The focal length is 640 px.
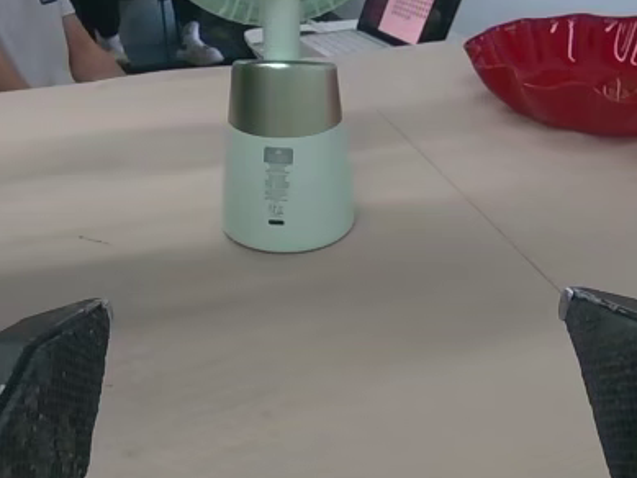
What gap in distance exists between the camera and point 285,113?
343mm

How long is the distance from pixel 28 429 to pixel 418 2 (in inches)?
40.83

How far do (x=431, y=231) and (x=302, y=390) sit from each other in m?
0.155

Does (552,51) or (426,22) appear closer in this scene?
(552,51)

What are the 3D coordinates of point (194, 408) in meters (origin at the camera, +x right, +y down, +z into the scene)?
(-0.054, 0.073, 0.275)

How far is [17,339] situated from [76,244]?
341 millimetres

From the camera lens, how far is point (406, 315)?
0.330 metres

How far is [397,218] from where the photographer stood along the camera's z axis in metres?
0.413

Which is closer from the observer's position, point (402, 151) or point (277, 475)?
point (277, 475)

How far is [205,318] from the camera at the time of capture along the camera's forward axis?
0.331 m

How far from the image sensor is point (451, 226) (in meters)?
0.405

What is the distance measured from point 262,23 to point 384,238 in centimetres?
14.2

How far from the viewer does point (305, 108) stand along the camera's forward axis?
0.344m

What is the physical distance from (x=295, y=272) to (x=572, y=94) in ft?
0.913

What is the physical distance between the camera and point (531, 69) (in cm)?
58.8

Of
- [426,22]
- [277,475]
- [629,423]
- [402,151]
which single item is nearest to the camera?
[629,423]

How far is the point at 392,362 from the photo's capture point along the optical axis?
30.0cm

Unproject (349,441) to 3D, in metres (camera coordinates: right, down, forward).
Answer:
(0.012, 0.082, 0.259)

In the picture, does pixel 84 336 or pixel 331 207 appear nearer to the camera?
pixel 84 336

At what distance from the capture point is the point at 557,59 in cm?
59.9

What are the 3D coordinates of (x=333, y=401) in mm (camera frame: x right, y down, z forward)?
(6, 71, 278)

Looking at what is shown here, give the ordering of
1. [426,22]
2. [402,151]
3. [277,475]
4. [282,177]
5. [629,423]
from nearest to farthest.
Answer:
1. [629,423]
2. [277,475]
3. [282,177]
4. [402,151]
5. [426,22]
